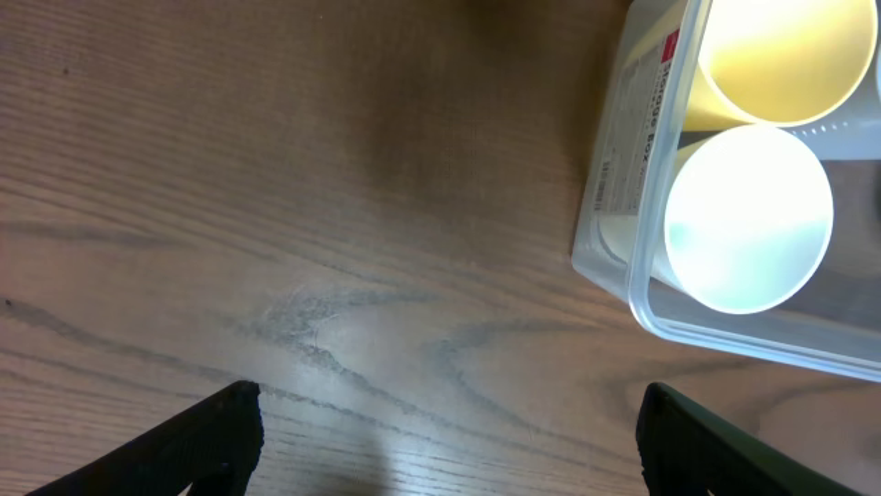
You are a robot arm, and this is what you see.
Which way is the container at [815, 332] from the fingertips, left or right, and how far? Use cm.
24.5 cm to the right

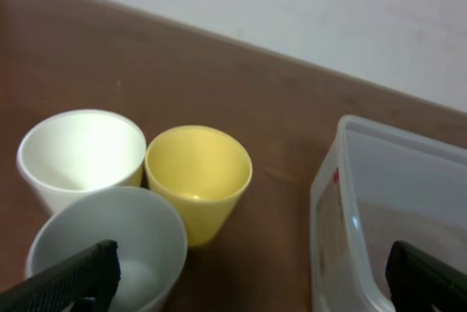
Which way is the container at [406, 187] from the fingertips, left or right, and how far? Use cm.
18.3 cm to the right

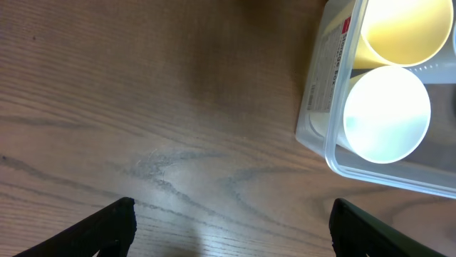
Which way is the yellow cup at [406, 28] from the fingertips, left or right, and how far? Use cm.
15.3 cm to the right

